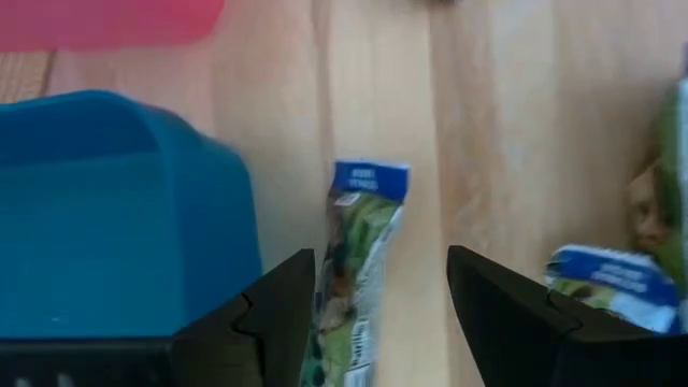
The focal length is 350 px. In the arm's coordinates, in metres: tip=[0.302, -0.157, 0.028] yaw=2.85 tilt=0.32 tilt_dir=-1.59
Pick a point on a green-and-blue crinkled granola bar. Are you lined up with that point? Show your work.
Green-and-blue crinkled granola bar: at (356, 248)
Going straight down, the gripper lands at: (379, 248)
Error right in the image ~ -0.008 m
Error up in the image ~ 0.000 m
Image right, in the arm's axes = (cos(yaw), sin(yaw)) = (cos(2.85), sin(2.85)) = (-0.958, 0.287)
Image up, in the arm's axes = (-sin(yaw), cos(yaw)) = (-0.287, -0.958)
Move = error right * image right + error up * image up = -0.008 * (-0.958, 0.287) + 0.000 * (-0.287, -0.958) = (0.008, -0.002) m
Target = tip + move = (0.302, -0.157) + (0.008, -0.002) = (0.310, -0.159) m
Distance to move = sqrt(0.008**2 + (-0.002)**2) = 0.008 m
Lined up (within 0.02 m)? 0.008 < 0.02, so yes
